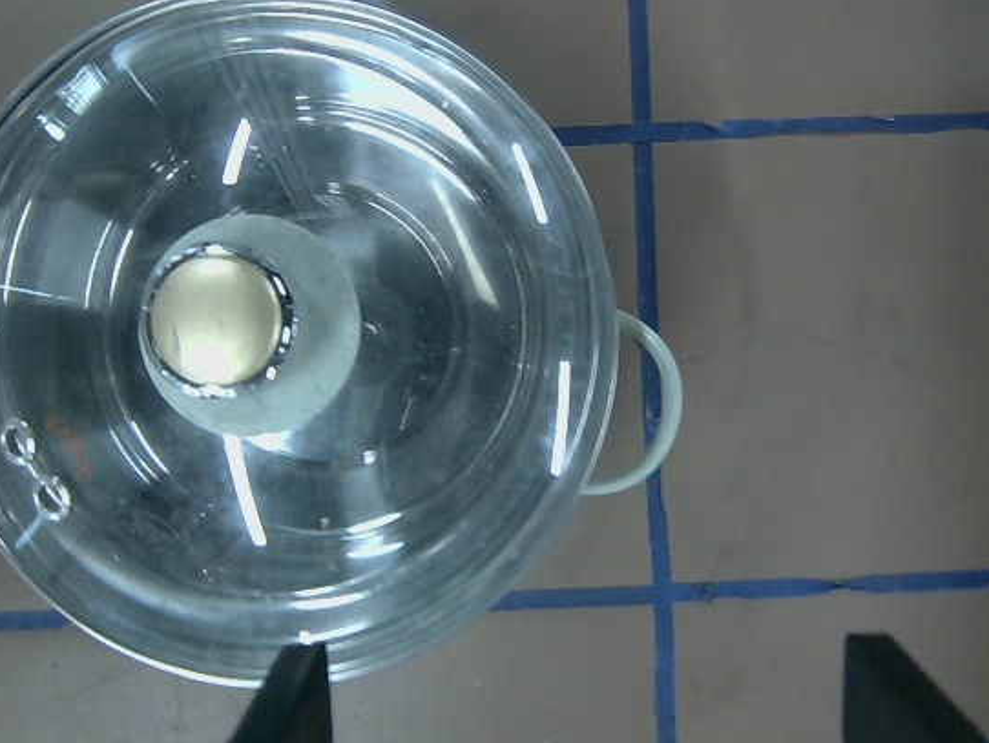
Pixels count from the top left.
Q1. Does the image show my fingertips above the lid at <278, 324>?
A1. no

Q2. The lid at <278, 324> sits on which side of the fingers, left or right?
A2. left

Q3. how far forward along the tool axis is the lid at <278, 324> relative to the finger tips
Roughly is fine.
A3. 0.09 metres

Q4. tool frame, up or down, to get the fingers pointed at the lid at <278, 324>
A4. up

